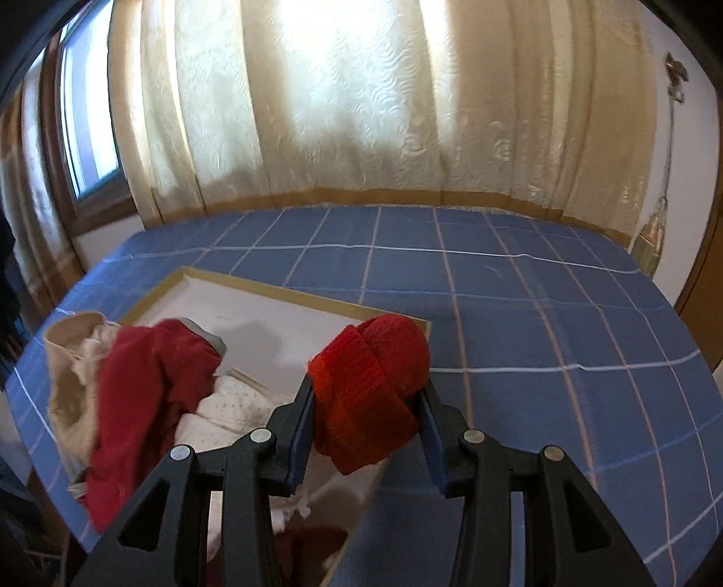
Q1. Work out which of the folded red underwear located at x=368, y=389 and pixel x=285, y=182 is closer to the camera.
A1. The folded red underwear located at x=368, y=389.

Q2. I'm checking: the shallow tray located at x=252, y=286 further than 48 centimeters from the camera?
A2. No.

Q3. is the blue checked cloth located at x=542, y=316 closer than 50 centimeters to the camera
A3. Yes.

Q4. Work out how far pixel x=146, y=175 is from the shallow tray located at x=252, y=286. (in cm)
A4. 54.8 centimeters.

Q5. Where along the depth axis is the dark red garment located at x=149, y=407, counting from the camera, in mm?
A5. 105 millimeters.

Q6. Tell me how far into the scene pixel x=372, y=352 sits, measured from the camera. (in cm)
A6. 9.8 centimeters.

